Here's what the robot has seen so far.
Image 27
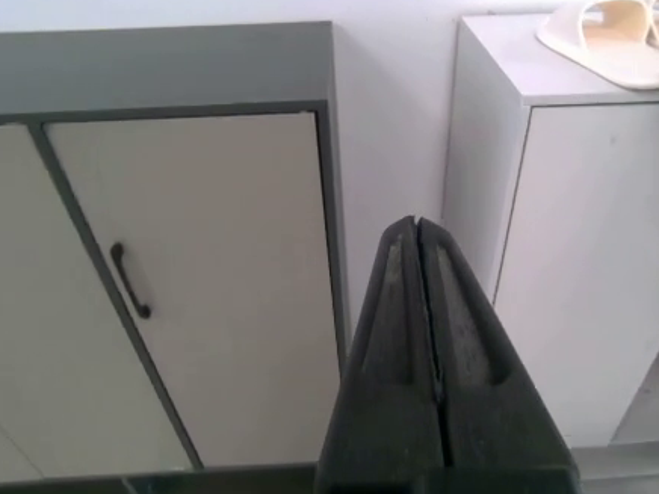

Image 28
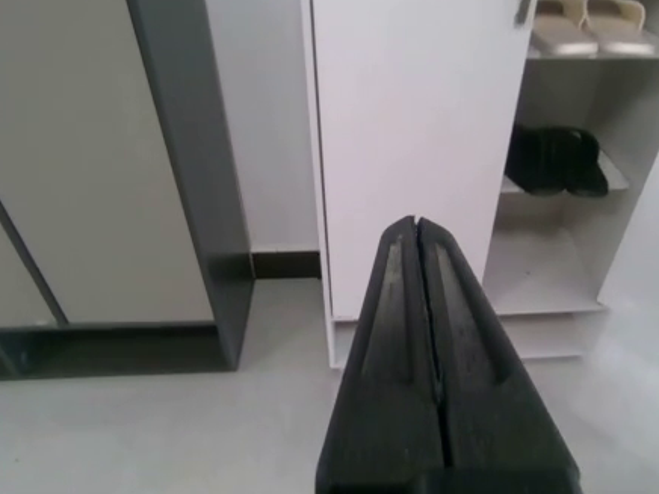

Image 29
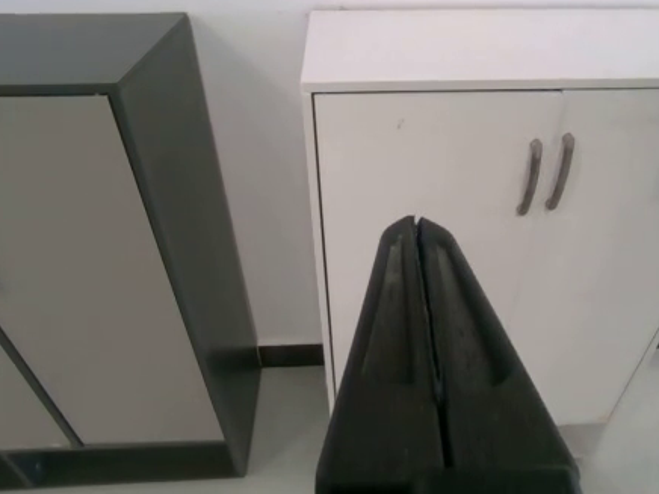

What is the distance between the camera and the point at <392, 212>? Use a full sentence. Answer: The distance between the camera and the point at <392, 212> comes out to 53.7 centimetres.
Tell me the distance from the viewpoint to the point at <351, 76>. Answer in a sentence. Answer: The distance between the lens and the point at <351, 76> is 45.8 centimetres.
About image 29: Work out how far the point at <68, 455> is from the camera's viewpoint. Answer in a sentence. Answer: The camera sees the point at <68, 455> at a depth of 93.9 centimetres.
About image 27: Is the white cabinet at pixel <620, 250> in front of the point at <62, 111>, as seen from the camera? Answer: No
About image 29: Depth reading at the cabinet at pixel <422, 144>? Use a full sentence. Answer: The distance between the camera and the cabinet at pixel <422, 144> comes out to 48.6 centimetres.
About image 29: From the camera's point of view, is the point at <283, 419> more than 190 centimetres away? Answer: No
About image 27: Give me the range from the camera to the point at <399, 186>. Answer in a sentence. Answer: The distance between the lens and the point at <399, 186> is 78.3 centimetres.
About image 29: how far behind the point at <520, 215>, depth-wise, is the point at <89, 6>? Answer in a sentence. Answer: Along the optical axis, the point at <89, 6> lies beyond the point at <520, 215> by 14.9 centimetres.
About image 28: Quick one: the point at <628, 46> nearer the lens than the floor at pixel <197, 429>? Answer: Yes
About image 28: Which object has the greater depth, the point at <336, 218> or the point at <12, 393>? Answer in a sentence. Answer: Comparing the point at <12, 393> and the point at <336, 218>, the more distant object is the point at <12, 393>.
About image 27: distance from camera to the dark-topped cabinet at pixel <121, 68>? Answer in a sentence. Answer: The distance between the camera and the dark-topped cabinet at pixel <121, 68> comes out to 50.7 centimetres.
